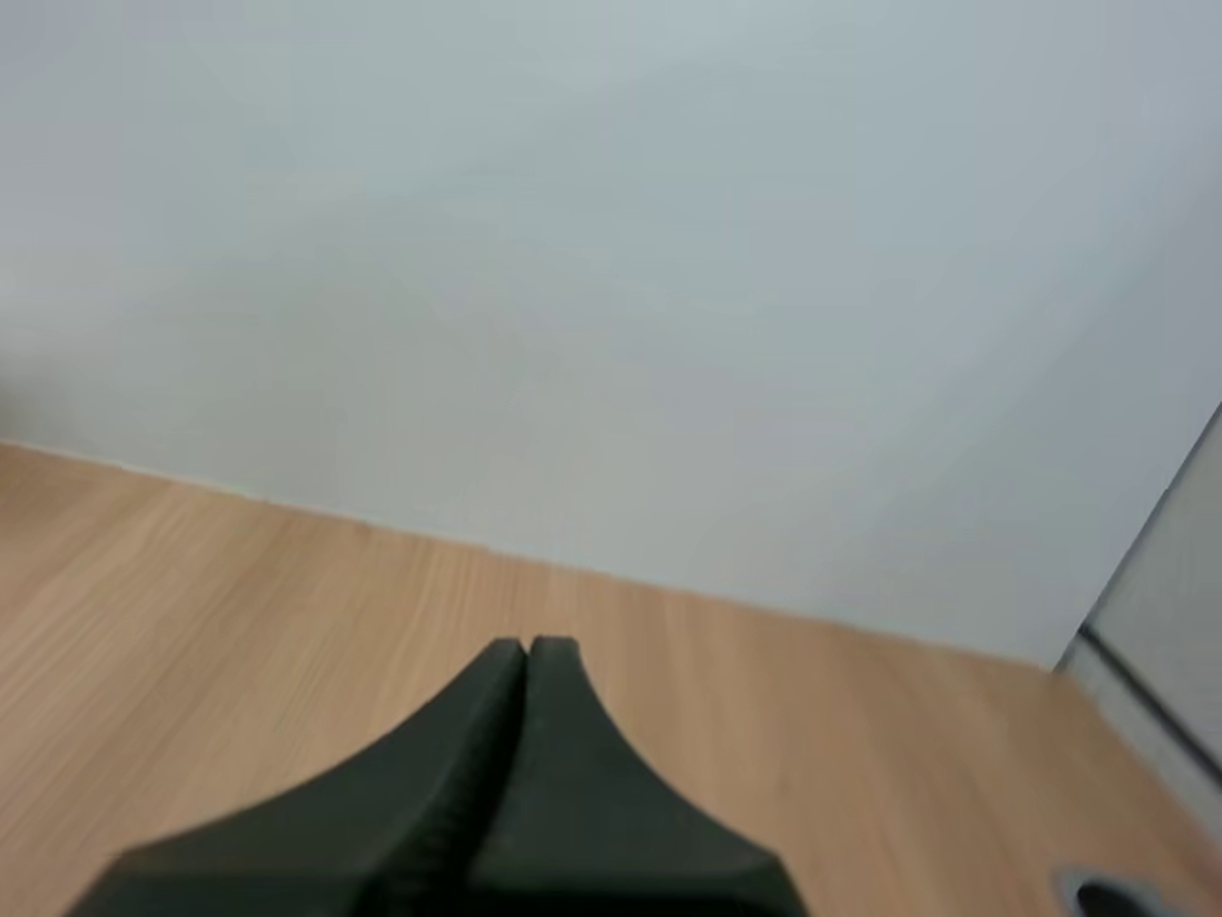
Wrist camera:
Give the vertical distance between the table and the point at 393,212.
~21.3 cm.
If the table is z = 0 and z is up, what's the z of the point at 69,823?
~0.0 cm.
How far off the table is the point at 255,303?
~13.8 cm.
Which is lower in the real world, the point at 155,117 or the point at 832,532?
The point at 832,532.
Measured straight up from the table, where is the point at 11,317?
~9.1 cm.
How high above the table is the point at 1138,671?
~4.1 cm.
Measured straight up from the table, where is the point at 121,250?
~15.1 cm.
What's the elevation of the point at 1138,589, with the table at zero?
~8.9 cm.
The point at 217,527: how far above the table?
~0.0 cm.
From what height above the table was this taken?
~29.5 cm.
